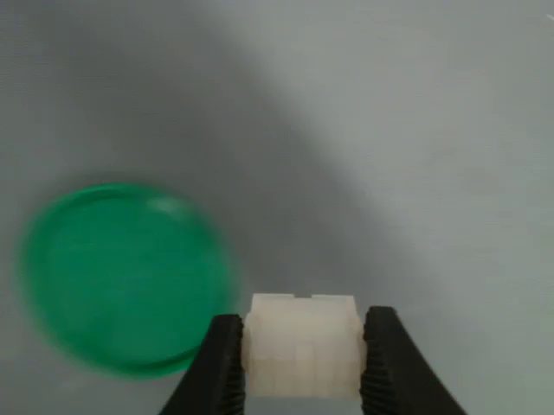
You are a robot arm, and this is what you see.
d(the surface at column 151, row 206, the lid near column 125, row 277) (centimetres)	3.4
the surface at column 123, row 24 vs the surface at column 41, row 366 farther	surface at column 41, row 366
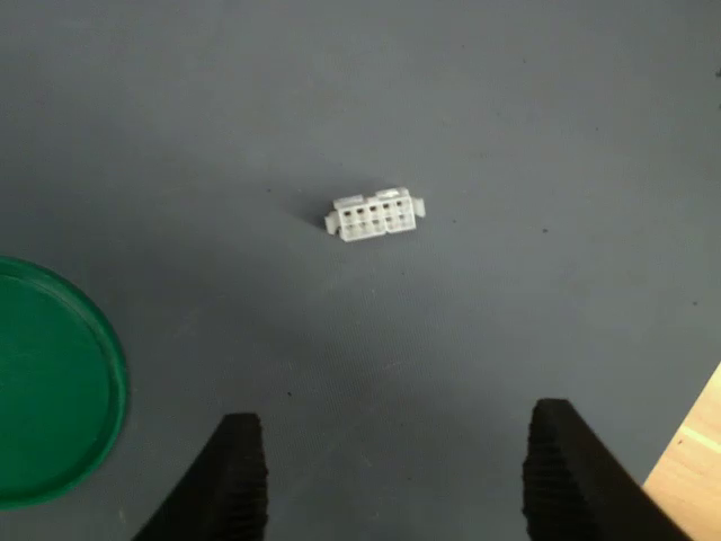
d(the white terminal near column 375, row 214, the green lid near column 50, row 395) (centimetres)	12.3
